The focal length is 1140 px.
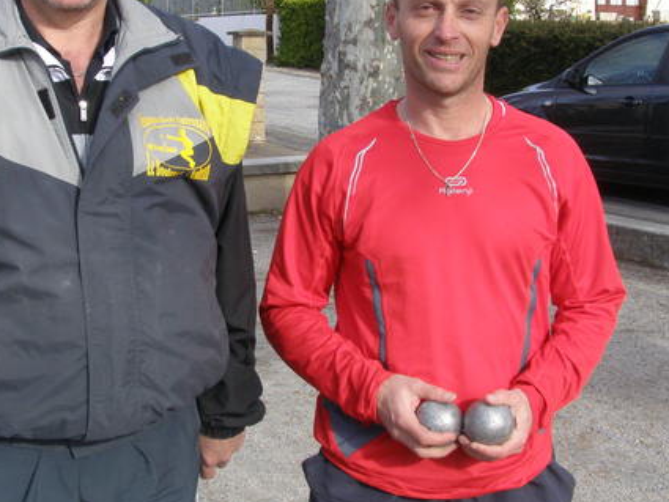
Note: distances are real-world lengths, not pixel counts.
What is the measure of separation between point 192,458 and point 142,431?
184mm

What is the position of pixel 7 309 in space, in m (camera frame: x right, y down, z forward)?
(-0.61, 0.11, 2.09)

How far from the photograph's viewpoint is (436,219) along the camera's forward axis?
7.35ft

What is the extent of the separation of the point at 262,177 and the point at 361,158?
302 inches

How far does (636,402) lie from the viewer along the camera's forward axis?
5458mm

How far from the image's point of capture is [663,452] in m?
4.83

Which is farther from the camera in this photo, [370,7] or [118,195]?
[370,7]

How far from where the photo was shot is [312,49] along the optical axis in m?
27.1

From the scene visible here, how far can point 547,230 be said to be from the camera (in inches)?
90.6

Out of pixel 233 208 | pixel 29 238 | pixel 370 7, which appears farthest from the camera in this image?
pixel 370 7

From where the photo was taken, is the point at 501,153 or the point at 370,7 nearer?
the point at 501,153

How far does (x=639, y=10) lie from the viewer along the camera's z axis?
40.8m

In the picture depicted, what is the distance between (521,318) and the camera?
2292 mm

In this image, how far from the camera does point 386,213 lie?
227 cm

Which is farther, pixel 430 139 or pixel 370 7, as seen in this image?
pixel 370 7

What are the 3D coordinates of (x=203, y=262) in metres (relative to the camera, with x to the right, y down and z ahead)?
(-0.27, 0.02, 2.34)

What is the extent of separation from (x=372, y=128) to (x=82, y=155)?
61 centimetres

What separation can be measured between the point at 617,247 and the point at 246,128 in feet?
21.2

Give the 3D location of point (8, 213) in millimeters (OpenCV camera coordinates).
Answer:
(-600, -69, 2067)

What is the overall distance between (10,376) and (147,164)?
474 mm

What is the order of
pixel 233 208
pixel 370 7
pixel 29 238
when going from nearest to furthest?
1. pixel 29 238
2. pixel 233 208
3. pixel 370 7

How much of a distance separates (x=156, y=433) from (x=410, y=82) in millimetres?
891

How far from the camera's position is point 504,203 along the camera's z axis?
226 centimetres
